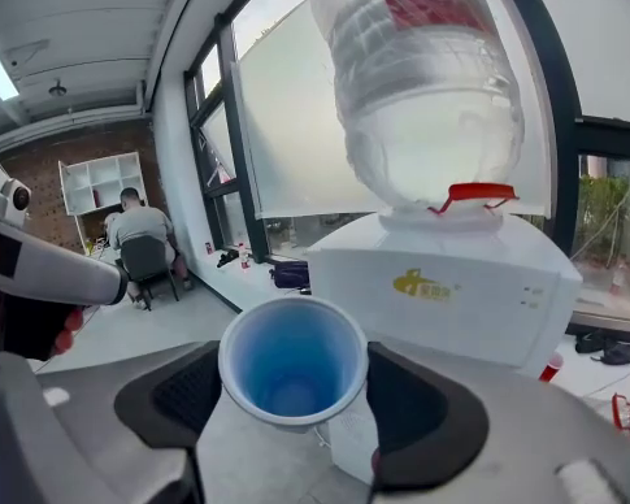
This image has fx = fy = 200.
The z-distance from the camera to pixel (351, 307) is 24 centimetres.
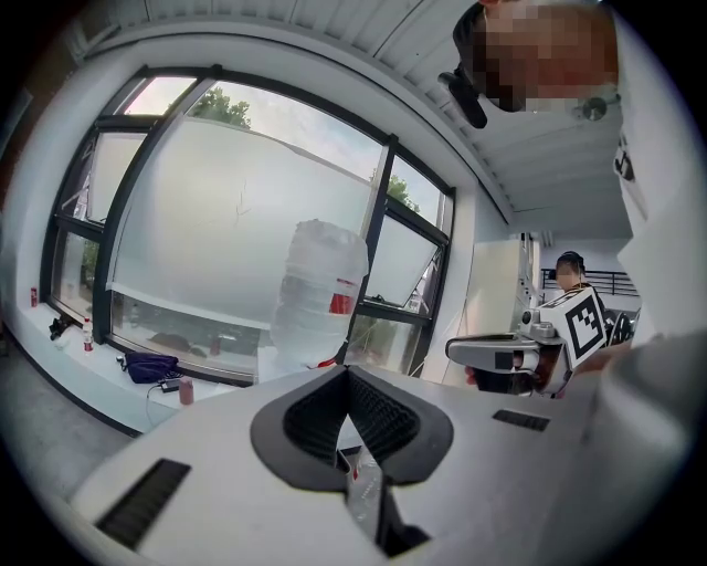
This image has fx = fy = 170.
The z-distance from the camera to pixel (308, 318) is 44 centimetres.
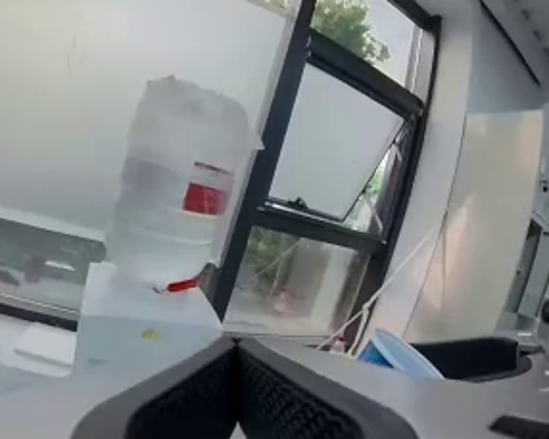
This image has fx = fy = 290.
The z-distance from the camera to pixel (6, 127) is 80 centimetres.
